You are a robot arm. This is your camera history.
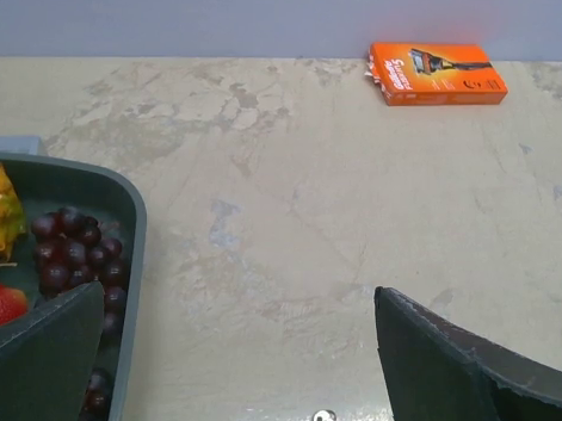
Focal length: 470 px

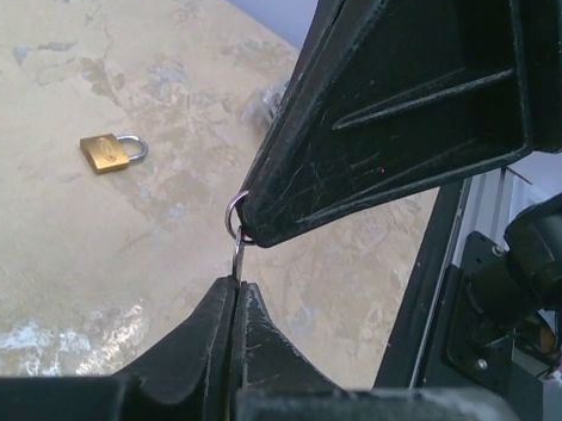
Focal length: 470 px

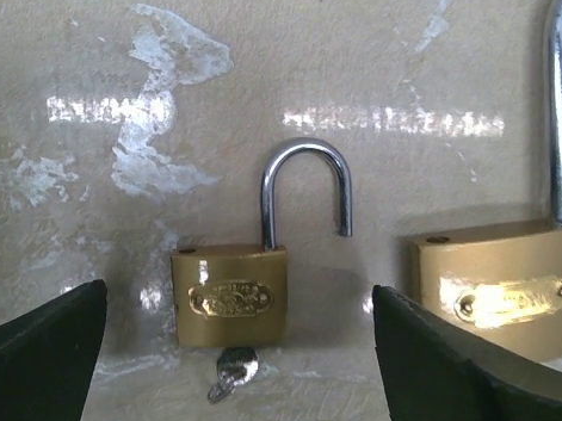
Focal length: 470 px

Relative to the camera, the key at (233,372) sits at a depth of 16.2 cm.
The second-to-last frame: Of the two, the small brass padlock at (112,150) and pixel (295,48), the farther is pixel (295,48).
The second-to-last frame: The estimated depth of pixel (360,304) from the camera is 44.3 cm.
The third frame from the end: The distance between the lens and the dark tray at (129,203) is 41.4 cm.
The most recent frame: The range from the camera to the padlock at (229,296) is 14.5 cm.
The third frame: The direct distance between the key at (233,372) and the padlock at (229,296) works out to 3.4 cm.
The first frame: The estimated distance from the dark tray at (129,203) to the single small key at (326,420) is 25.5 cm.
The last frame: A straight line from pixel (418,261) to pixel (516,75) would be 6.8 cm long.
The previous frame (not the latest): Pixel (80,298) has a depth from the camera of 33.3 cm.
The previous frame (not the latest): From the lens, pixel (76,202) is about 38.0 cm away.
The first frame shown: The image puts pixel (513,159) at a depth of 61.5 cm.
